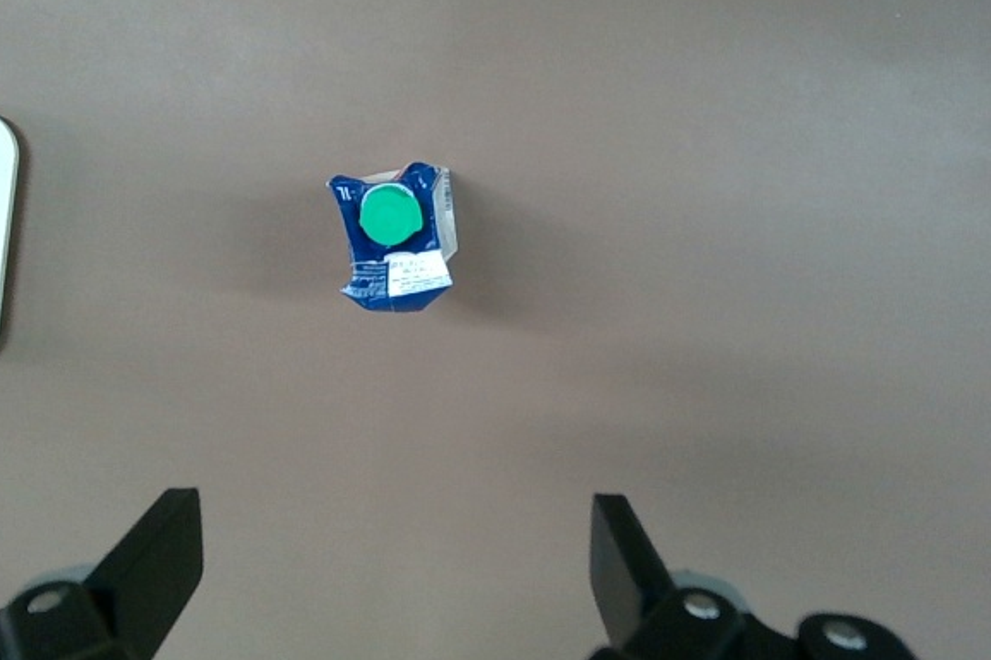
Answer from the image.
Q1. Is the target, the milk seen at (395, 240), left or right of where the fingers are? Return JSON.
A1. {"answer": "left"}

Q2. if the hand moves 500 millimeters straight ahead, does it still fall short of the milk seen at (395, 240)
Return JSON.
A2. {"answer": false}

